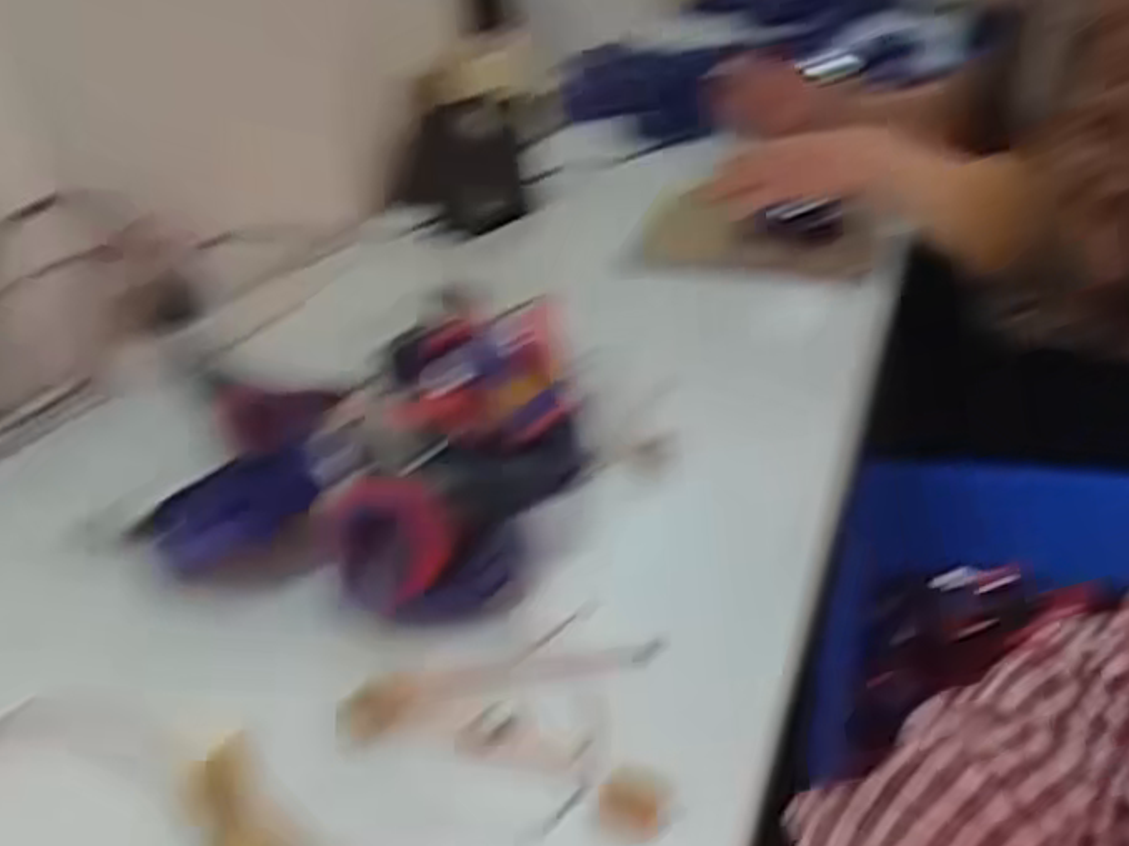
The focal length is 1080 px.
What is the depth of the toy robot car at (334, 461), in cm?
67.9
